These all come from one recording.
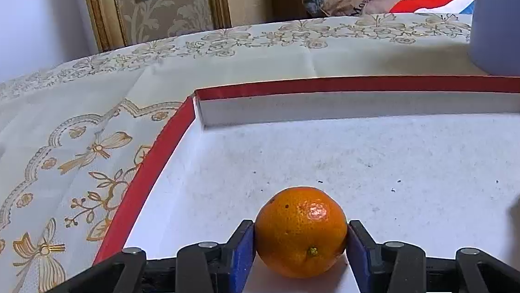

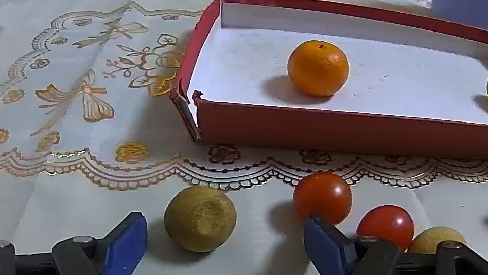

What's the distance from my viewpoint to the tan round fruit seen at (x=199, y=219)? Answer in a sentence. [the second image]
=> The camera is 14.8 centimeters from the tan round fruit seen at (x=199, y=219).
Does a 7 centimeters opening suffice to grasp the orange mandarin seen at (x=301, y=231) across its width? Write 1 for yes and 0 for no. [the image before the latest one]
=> 1
